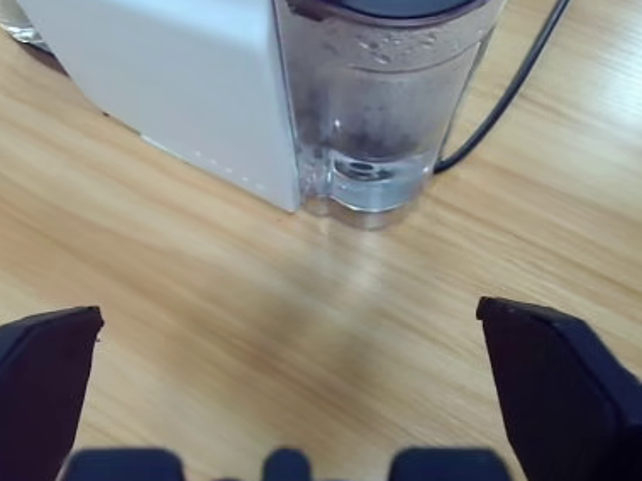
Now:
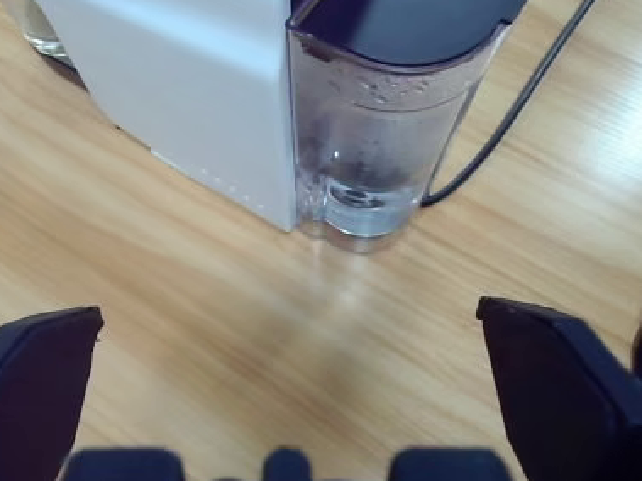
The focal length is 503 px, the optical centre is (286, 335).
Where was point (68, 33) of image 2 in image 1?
[42, 16]
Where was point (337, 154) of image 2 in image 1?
[339, 124]
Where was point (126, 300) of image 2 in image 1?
[126, 296]
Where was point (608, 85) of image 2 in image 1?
[631, 23]
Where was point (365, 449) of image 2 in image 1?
[386, 436]
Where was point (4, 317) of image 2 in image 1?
[2, 320]
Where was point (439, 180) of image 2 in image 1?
[452, 143]
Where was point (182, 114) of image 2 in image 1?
[168, 94]
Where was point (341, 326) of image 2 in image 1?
[355, 308]
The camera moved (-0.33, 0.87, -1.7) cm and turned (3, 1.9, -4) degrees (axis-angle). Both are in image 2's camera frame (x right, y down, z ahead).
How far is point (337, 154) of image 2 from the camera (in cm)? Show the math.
In image 1: (339, 124)
Lens distortion: small
Without the rotation = (339, 124) rotated by (-3, -1.9, 4) degrees = (335, 158)
Disparity in y = 158 - 154 = 4 px, too small to triangulate
Depth by eye ≈ 24.8 cm
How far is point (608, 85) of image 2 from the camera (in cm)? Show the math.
In image 1: (631, 23)
Lens distortion: small
Without the rotation = (631, 23) rotated by (-3, -1.9, 4) degrees = (616, 87)
Disparity in x = 616 - 608 = 8 px, too small to triangulate
Depth by eye ≈ 37.0 cm
